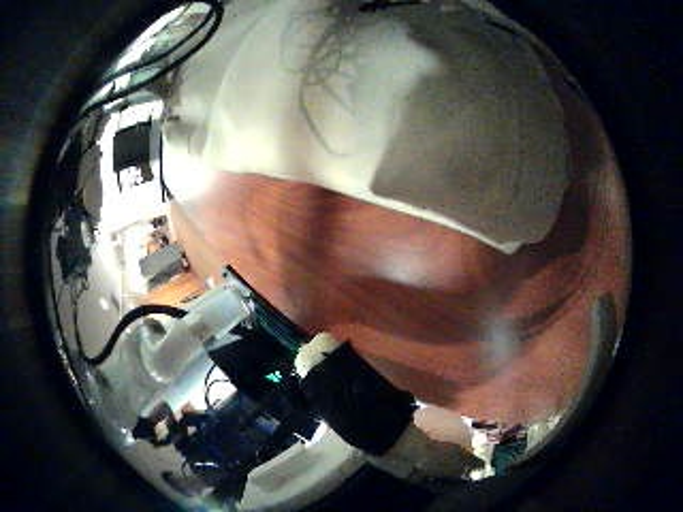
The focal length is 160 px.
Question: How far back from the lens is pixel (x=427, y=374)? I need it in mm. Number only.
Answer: 120

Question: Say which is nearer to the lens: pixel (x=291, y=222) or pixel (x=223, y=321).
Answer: pixel (x=291, y=222)

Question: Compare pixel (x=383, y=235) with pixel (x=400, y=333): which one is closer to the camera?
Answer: pixel (x=383, y=235)

